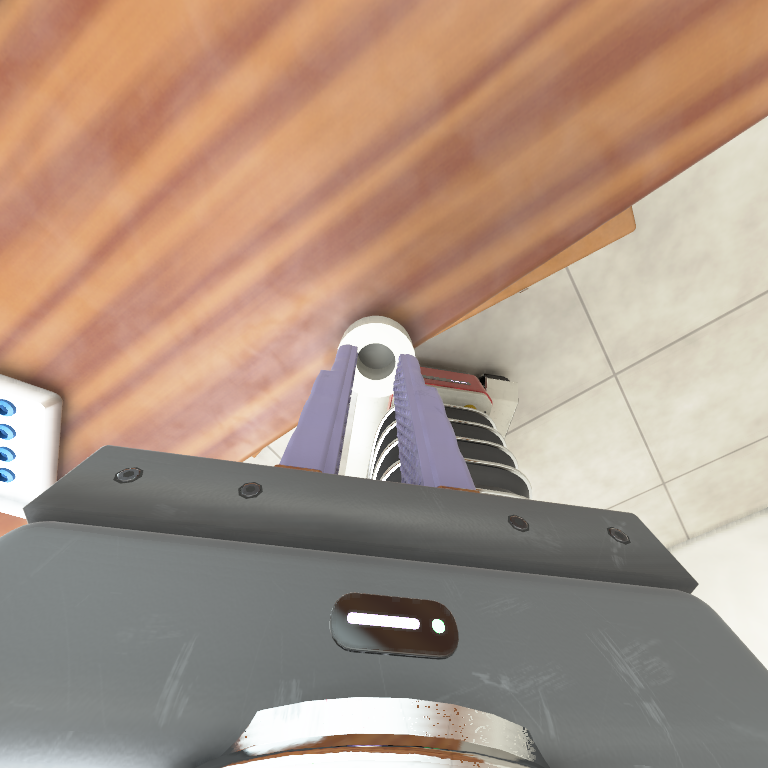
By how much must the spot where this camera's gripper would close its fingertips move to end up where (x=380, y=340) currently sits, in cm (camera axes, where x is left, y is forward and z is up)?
(-0.2, 6.9, 2.6)

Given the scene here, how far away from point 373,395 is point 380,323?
6.6 centimetres

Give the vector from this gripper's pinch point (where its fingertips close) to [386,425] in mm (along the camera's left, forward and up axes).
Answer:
(-12, 722, -126)

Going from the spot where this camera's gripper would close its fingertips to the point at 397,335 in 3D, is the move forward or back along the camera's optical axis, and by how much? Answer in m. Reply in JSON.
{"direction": "forward", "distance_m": 0.067}

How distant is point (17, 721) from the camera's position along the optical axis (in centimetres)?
3.5

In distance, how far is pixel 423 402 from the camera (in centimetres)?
14.5

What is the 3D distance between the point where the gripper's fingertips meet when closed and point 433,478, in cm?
11.6

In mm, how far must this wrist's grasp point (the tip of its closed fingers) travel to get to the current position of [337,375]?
56

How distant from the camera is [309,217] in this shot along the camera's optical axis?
261 millimetres

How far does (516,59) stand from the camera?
223 mm

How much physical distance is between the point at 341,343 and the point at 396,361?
0.049 m

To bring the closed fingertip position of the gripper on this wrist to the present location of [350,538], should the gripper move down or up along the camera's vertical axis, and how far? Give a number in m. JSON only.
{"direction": "down", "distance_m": 0.039}

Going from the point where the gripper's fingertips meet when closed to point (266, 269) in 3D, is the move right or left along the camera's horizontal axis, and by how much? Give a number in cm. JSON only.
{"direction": "left", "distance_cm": 9.3}

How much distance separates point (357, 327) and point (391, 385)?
59 millimetres

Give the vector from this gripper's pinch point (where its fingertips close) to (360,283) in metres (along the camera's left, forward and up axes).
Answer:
(0.015, 0.075, 0.075)

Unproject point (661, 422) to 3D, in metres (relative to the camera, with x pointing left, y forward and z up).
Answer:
(-1.048, 1.257, -0.145)

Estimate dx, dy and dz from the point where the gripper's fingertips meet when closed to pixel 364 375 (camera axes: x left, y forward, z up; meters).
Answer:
(0.012, 0.085, -0.003)

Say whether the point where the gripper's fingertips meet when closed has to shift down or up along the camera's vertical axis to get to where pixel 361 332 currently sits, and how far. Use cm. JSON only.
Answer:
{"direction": "up", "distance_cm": 3.2}

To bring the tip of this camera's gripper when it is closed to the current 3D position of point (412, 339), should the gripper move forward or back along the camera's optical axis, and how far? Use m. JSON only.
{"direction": "forward", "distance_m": 0.096}

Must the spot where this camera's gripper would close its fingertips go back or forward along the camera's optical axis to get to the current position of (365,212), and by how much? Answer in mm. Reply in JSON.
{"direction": "forward", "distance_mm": 52}
